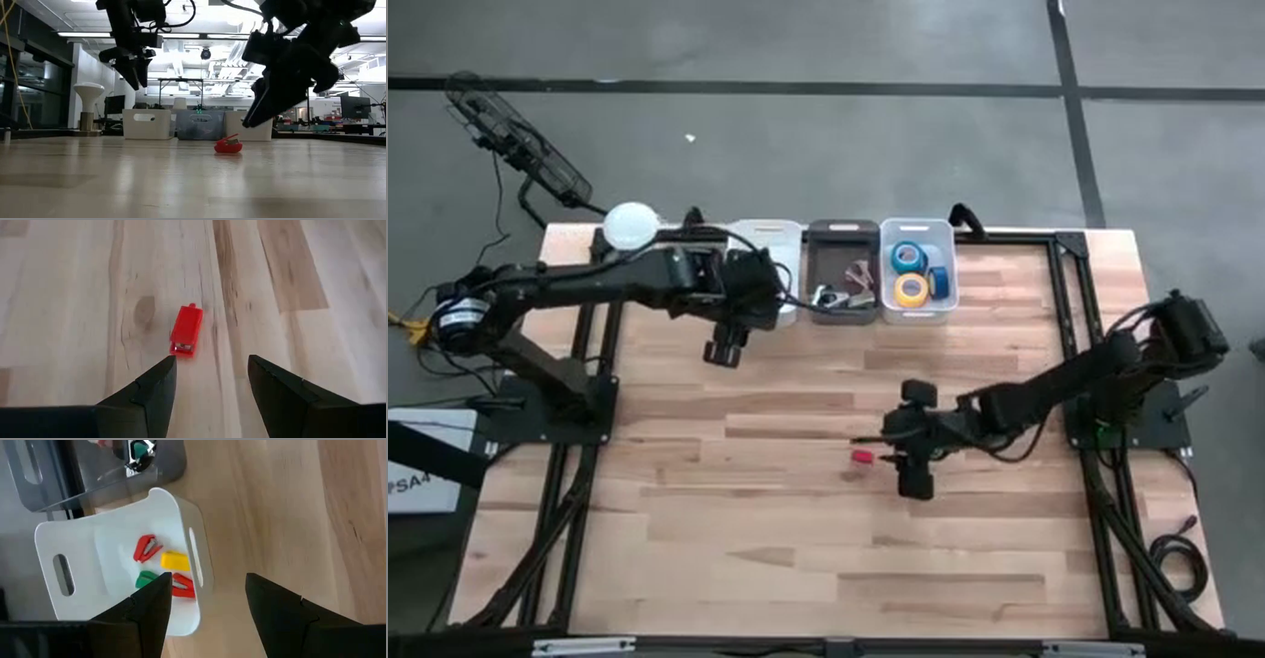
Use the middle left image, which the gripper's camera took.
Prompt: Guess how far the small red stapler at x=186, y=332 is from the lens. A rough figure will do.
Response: 13 cm.

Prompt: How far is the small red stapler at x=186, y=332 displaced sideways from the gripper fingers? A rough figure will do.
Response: Left 2 cm.

